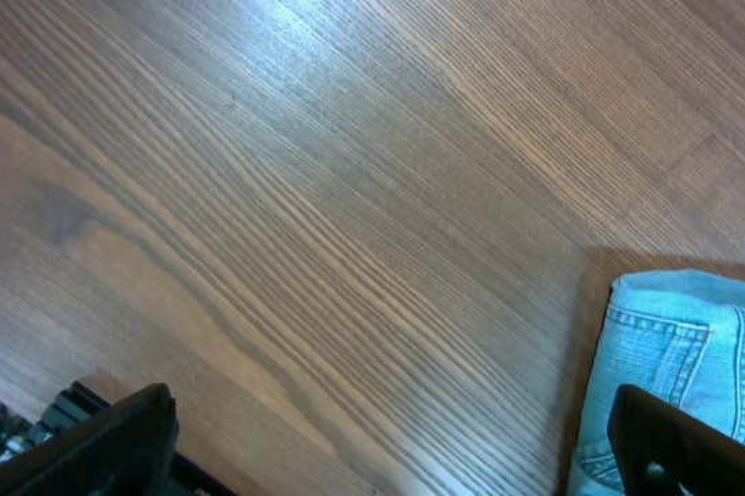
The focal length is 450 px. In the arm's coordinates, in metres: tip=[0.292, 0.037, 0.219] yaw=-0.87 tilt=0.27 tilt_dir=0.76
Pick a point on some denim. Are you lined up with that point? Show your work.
Denim: pixel (722, 343)
Where the gripper would land: (399, 234)
Offset right in the image: about 0.209 m
Offset up in the image: about -0.060 m
Image right, in the arm's axes = (cos(yaw), sin(yaw)) = (cos(-0.87), sin(-0.87)) = (0.645, -0.764)
Image up, in the arm's axes = (-sin(yaw), cos(yaw)) = (0.764, 0.645)
Move = offset right * image right + offset up * image up = 0.209 * (0.645, -0.764) + (-0.060) * (0.764, 0.645) = (0.089, -0.198) m
New position = tip + move = (0.292, 0.037) + (0.089, -0.198) = (0.381, -0.161) m
Length of the move = sqrt(0.089^2 + (-0.198)^2) = 0.217 m
Lined up (within 0.02 m)? 0.217 >= 0.02, so no
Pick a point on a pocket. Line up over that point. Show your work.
Pocket: pixel (649, 353)
Where the gripper would land: (399, 234)
Offset right in the image: about 0.168 m
Offset up in the image: about -0.071 m
Image right, in the arm's axes = (cos(yaw), sin(yaw)) = (cos(-0.87), sin(-0.87)) = (0.645, -0.764)
Image up, in the arm's axes = (-sin(yaw), cos(yaw)) = (0.764, 0.645)
Move = offset right * image right + offset up * image up = 0.168 * (0.645, -0.764) + (-0.071) * (0.764, 0.645) = (0.054, -0.174) m
New position = tip + move = (0.292, 0.037) + (0.054, -0.174) = (0.346, -0.137) m
Length of the move = sqrt(0.054^2 + (-0.174)^2) = 0.182 m
Lined up already (within 0.02 m)? 0.182 >= 0.02, so no
